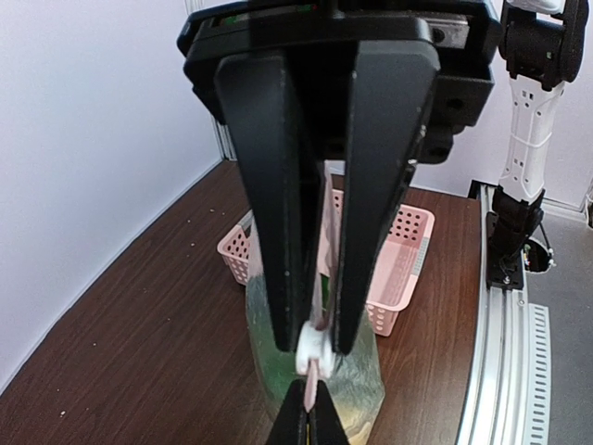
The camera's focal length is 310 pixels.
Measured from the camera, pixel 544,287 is 0.423 meters away.
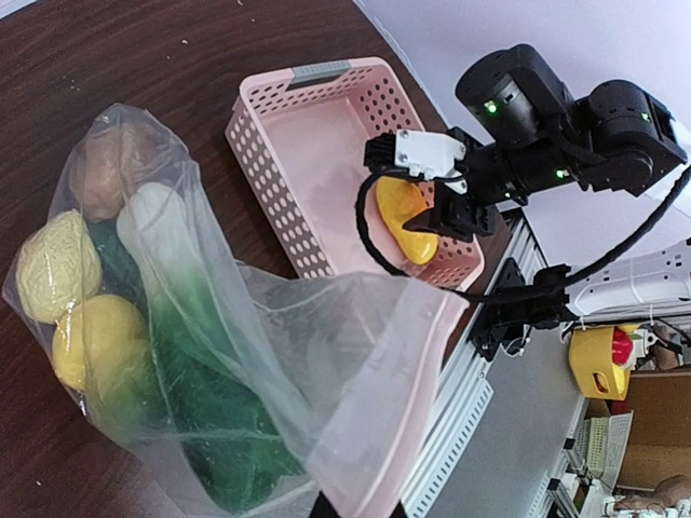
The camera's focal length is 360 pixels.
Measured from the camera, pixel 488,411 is 0.540 meters away.
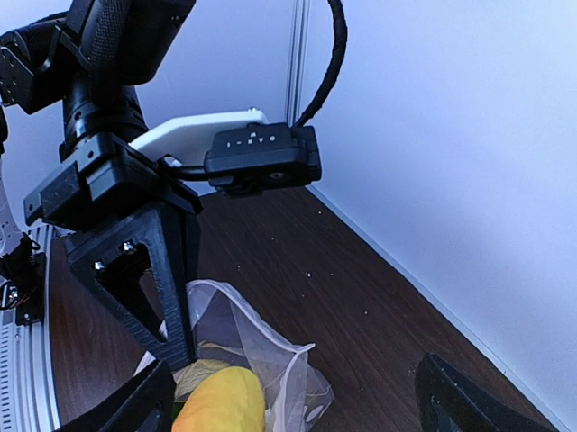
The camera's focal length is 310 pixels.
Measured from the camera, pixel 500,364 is 0.445 meters away.
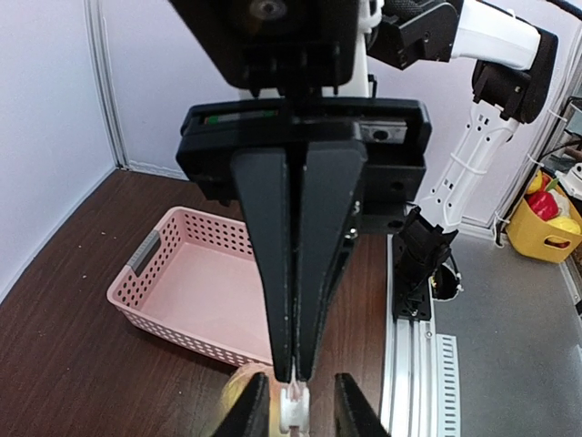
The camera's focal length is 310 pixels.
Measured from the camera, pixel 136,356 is 0.385 meters away.
